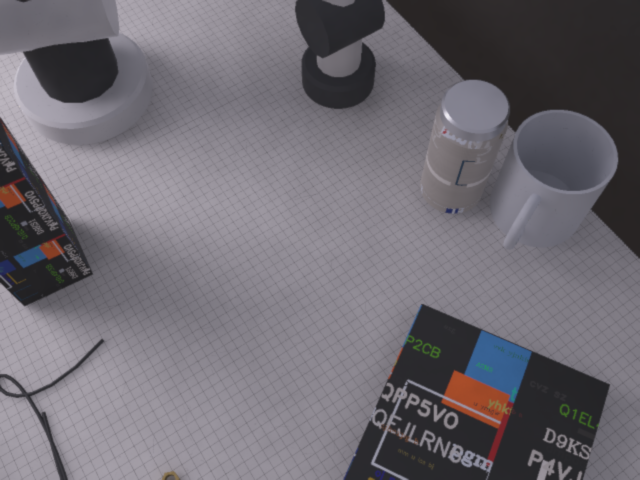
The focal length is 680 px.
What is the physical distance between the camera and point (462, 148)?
22.28 inches

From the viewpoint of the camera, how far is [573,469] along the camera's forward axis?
52.9 cm

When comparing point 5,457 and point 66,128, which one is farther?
point 66,128

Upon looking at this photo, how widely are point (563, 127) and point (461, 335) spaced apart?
21.3cm

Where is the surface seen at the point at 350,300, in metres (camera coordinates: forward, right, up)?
(0.622, 0.028, -0.055)

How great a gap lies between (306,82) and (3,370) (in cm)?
40.2

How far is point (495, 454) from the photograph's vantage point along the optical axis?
1.755 feet

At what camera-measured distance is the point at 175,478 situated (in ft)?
1.784

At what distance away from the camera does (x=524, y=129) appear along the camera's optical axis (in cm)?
60.5

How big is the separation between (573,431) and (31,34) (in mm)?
562

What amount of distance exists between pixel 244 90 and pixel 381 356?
33.0 cm

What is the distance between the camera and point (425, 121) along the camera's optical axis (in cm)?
71.8

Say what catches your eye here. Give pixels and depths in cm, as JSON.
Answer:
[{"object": "jar", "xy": [464, 145], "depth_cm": 56.4}]

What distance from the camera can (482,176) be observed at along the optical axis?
608mm

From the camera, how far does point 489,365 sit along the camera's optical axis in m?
0.569

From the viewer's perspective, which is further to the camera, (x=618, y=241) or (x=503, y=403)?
(x=618, y=241)

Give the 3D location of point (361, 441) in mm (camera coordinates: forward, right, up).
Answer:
(540, 33, -160)
